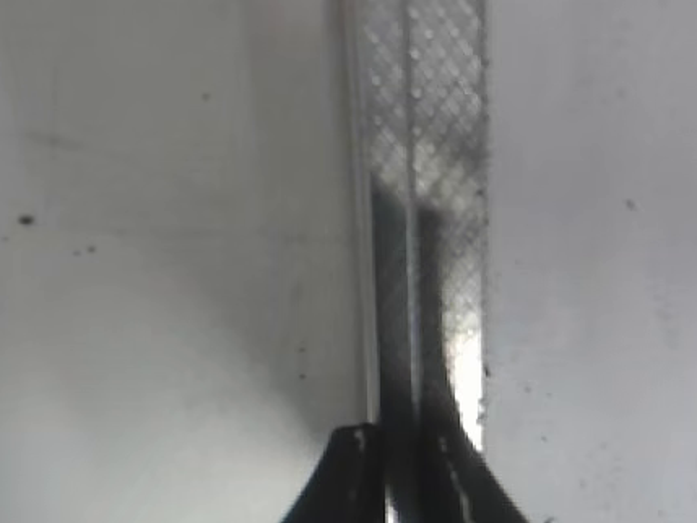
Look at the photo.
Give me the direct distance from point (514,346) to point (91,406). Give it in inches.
Roughly 2.5in in a straight line.
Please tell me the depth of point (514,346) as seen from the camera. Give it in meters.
Point (514,346) sits about 0.116m away.
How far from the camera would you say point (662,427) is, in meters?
Looks like 0.123m.
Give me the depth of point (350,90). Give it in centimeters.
Approximately 10.7cm.
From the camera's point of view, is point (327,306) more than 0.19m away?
no
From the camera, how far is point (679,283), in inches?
Roughly 4.5in from the viewpoint.
